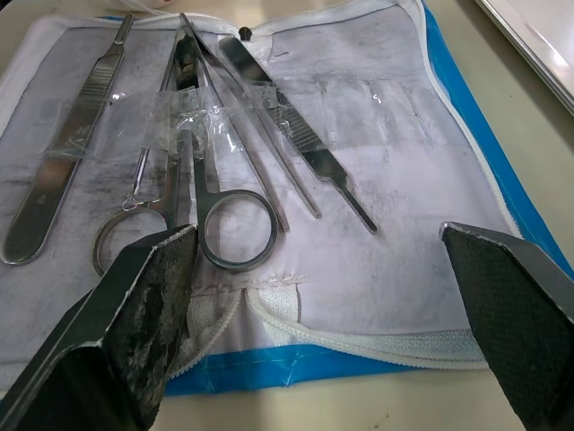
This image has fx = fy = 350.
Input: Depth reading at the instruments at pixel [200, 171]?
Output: 105 millimetres
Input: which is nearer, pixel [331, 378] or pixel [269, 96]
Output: pixel [331, 378]
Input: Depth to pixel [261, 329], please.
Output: 80 millimetres
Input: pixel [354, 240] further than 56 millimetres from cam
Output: yes
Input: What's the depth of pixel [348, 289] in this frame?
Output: 84 millimetres
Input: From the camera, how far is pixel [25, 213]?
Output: 95 millimetres
